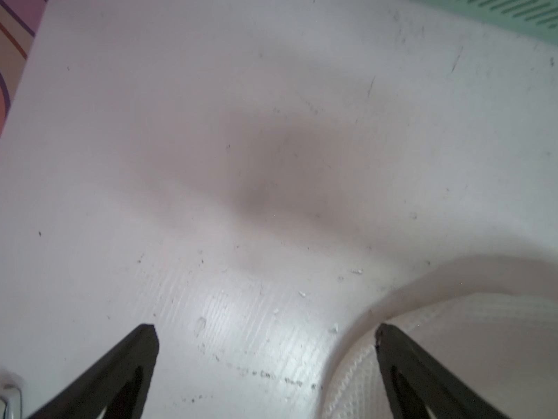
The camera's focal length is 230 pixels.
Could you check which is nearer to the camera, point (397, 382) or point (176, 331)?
point (397, 382)
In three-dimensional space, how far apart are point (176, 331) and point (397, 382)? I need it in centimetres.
roughly 13.7 centimeters
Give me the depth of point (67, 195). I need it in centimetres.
roughly 15.9 centimeters
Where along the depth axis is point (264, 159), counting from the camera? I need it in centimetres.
roughly 15.3 centimeters
